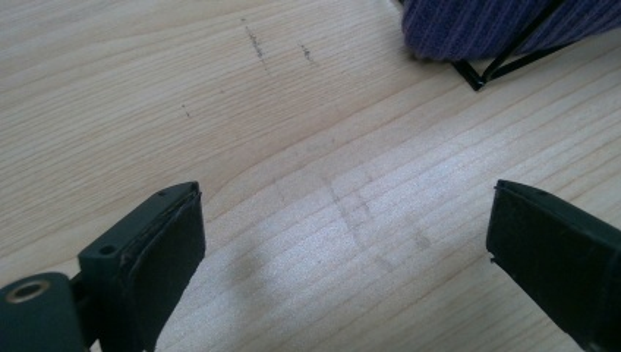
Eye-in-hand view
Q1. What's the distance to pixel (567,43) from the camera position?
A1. approximately 14.3 centimeters

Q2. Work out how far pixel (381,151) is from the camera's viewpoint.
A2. approximately 13.7 centimeters

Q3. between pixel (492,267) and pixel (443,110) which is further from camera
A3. pixel (443,110)

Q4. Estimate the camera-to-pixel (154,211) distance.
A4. approximately 7.3 centimeters

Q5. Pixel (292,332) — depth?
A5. approximately 11.6 centimeters

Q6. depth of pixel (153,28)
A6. approximately 17.2 centimeters

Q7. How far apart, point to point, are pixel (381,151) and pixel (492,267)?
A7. approximately 6.1 centimeters

